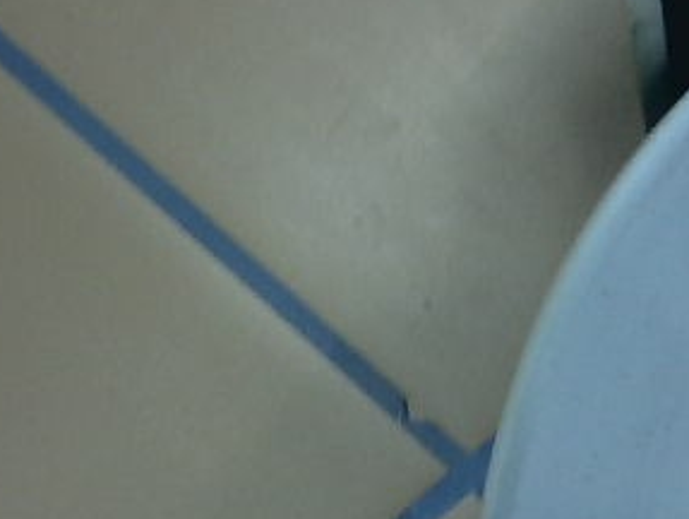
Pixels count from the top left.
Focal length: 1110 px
Operator: Compare the depth of pixel [138, 311] and pixel [574, 51]; which is closer to the camera? Tell me briefly.
Robot: pixel [574, 51]
Operator: how far away is pixel [6, 371] from the camera in this shot
I need it in cm. Answer in a sentence.
Robot: It's 38.9 cm away.
Operator: Depth of pixel [162, 169] from the viewer in cm? Tell me briefly.
Robot: Around 34.7 cm.
Operator: Pixel [430, 431] closer than 20 cm to the lens? Reply YES or NO.
Robot: NO
Operator: I need to know: is pixel [68, 390] nearer the camera than pixel [483, 219] is? Reply YES or NO.
Robot: NO
